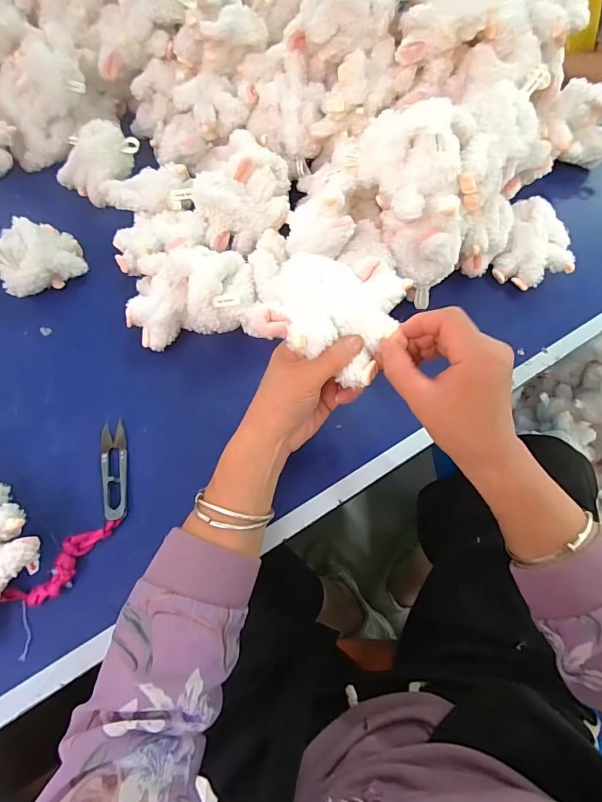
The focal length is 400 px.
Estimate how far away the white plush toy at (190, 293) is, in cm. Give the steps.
Opposite edges: (127, 302), (255, 302)
True span ~ 14.5 cm
Apparent span = 255 - 127 = 128 px
Depth = focal length * true span / apparent span = 400 * 14.5 / 128 = 45.3 cm
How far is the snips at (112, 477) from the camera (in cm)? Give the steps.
Opposite edges: (118, 420), (118, 521)
True span ~ 10.0 cm
Apparent span = 521 - 420 = 101 px
Depth = focal length * true span / apparent span = 400 * 10.0 / 101 = 39.6 cm
